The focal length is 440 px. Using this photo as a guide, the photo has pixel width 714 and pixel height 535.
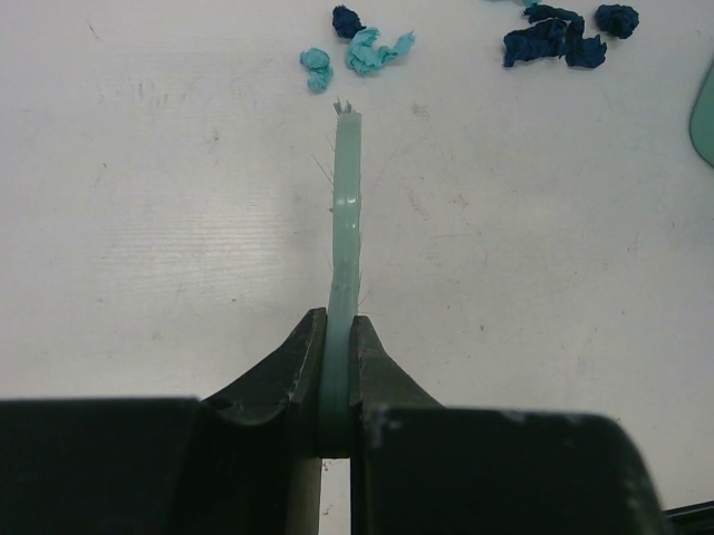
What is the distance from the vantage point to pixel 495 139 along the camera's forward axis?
0.44 meters

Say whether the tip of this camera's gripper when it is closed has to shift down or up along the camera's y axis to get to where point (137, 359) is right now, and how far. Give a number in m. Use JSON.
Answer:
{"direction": "down", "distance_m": 0.058}

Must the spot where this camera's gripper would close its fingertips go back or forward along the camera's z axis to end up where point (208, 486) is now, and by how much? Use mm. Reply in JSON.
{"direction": "back", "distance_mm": 113}

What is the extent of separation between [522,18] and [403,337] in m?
0.35

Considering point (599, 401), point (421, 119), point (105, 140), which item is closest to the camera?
point (105, 140)

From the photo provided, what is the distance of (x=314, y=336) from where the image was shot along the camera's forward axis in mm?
113

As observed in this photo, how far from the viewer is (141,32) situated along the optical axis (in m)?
0.38

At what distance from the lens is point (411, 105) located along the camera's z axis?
0.42 metres

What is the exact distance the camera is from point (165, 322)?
0.38 metres

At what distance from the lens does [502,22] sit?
44.4 centimetres

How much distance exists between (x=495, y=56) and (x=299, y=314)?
1.068ft

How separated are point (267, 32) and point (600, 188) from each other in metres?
0.37

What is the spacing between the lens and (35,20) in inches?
14.21

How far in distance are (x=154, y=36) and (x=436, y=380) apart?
1.329 ft

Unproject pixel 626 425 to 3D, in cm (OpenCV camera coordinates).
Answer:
(29.2, 16.4, 46.6)

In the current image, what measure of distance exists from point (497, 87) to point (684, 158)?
23.7 cm

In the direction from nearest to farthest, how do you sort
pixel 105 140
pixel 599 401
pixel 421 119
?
pixel 105 140
pixel 421 119
pixel 599 401

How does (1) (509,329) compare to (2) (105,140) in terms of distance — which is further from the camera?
(1) (509,329)

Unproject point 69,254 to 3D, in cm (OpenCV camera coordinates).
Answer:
(-23.9, -1.5, 36.5)

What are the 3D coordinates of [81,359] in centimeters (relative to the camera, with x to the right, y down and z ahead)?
(-23.0, 7.3, 36.6)

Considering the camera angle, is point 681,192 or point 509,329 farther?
point 681,192

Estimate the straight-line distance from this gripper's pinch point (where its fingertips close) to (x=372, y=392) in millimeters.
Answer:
71

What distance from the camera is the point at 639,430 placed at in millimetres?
470

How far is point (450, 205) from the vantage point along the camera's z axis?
431 millimetres

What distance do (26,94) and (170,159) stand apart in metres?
0.12

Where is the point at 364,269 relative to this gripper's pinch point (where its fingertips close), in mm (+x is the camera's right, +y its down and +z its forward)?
(14, -20, 264)
